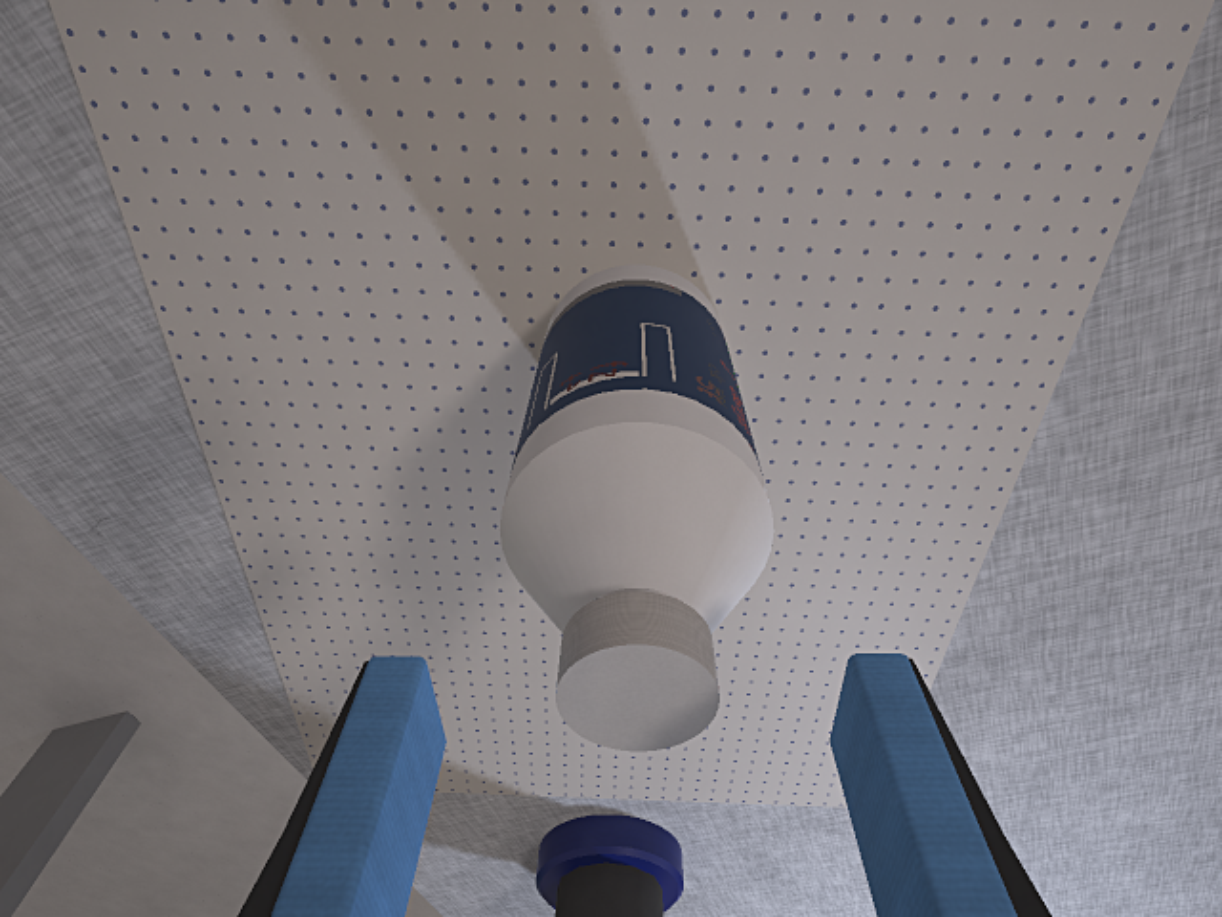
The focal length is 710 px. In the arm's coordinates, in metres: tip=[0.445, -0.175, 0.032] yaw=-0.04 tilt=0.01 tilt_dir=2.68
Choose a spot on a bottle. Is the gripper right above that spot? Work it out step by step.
Bottle: pixel (636, 505)
Spot straight below the gripper: (635, 658)
Gap right in the picture ~ 0.001 m
Gap up in the picture ~ 0.011 m
Picture right, in the arm's axes = (cos(yaw), sin(yaw)) = (cos(-0.04), sin(-0.04)) = (0.999, -0.040)
Picture up, in the arm's axes = (-sin(yaw), cos(yaw)) = (0.040, 0.999)
Move = gap right * picture right + gap up * picture up = 0.001 * (0.999, -0.040) + 0.011 * (0.040, 0.999) = (0.001, 0.011) m
Target = tip + move = (0.445, -0.175) + (0.001, 0.011) = (0.446, -0.164) m
Length of the move = sqrt(0.001**2 + 0.011**2) = 0.011 m
Lined up (within 0.02 m)? 0.011 < 0.02, so yes
